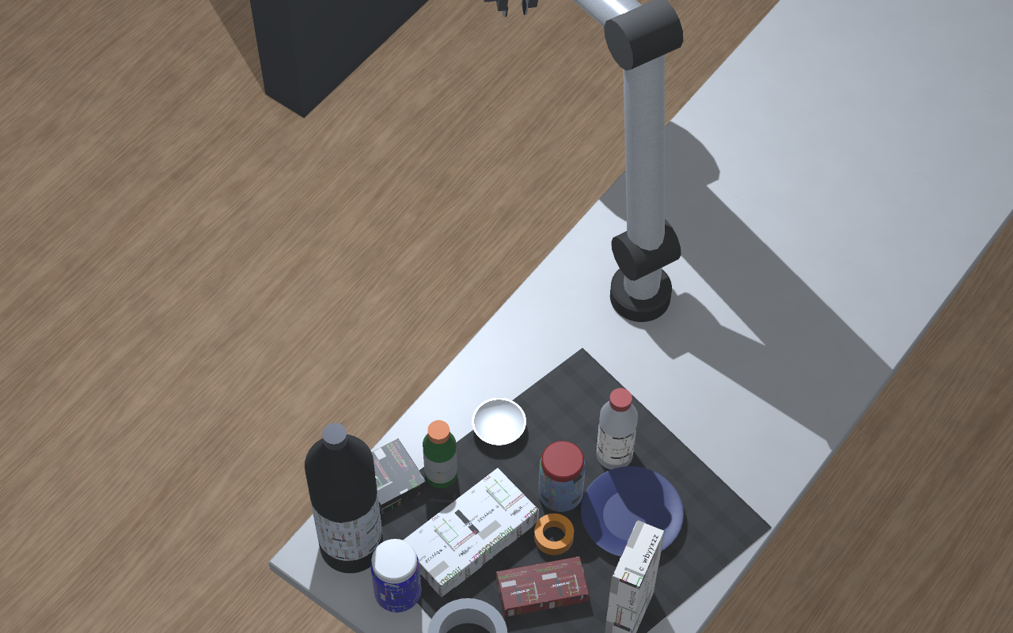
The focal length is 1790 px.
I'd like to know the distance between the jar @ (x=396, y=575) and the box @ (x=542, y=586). 0.21 metres
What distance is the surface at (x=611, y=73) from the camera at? 3.82 metres
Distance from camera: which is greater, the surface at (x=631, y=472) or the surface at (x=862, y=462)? the surface at (x=862, y=462)
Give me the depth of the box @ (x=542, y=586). 2.41 metres
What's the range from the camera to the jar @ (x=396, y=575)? 2.33 metres
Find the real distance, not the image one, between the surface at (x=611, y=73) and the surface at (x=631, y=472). 1.50 metres
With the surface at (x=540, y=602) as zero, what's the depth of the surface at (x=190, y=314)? 1.09 metres
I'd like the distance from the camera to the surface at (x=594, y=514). 2.48 metres
